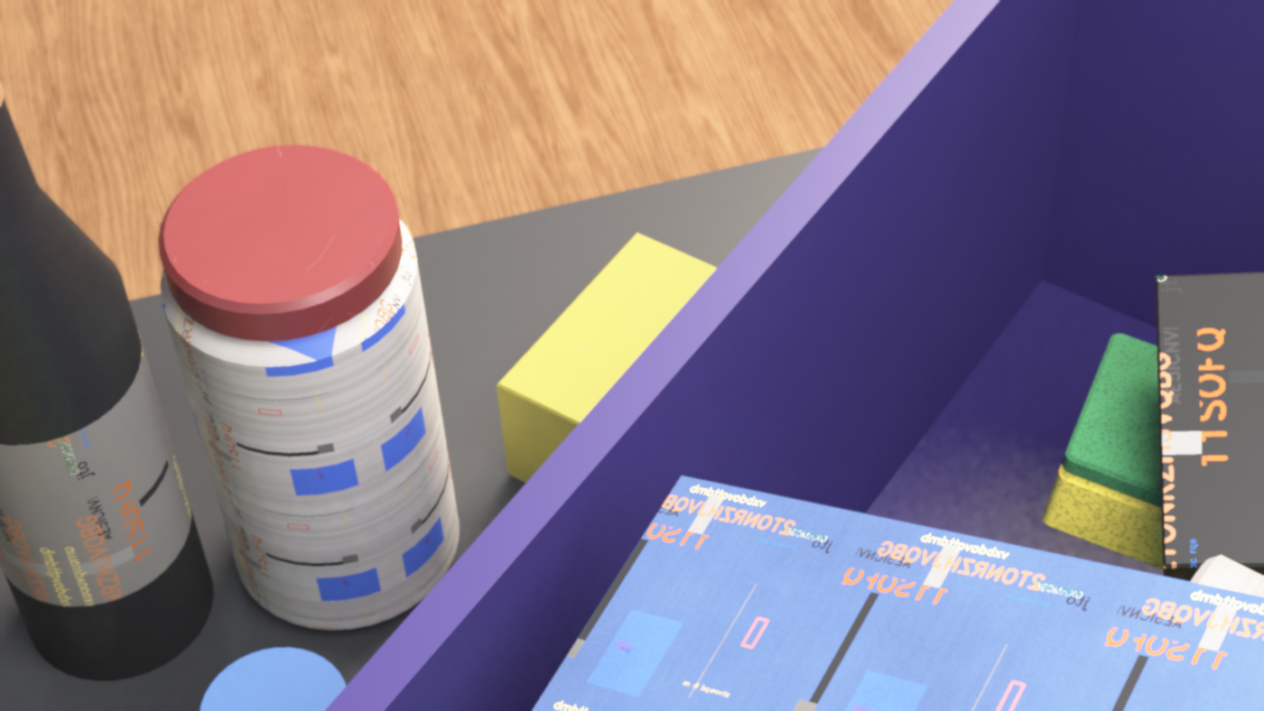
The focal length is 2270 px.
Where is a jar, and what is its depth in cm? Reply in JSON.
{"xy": [311, 383], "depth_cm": 63.1}
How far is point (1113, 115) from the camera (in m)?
0.738
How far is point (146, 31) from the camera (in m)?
1.878
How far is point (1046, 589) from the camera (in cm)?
45.8
